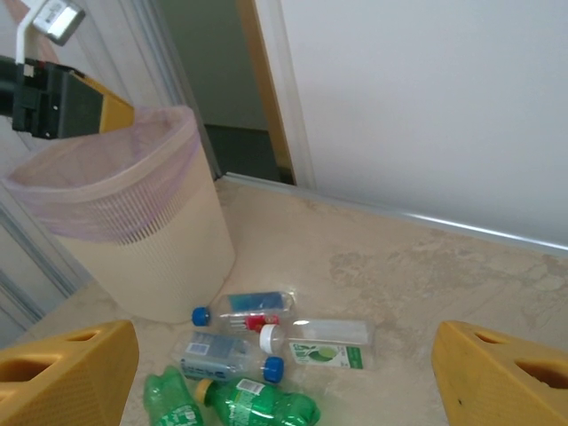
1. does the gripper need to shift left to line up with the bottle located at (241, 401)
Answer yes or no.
Yes
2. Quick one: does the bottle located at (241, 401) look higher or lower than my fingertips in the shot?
The bottle located at (241, 401) is lower in the shot.
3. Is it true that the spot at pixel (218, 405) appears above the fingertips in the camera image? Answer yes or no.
No.
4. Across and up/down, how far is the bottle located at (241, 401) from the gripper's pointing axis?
Move the gripper 5.1 cm to the left and 31.5 cm down.
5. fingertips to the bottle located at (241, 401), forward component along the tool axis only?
The bottle located at (241, 401): 19.7 cm.
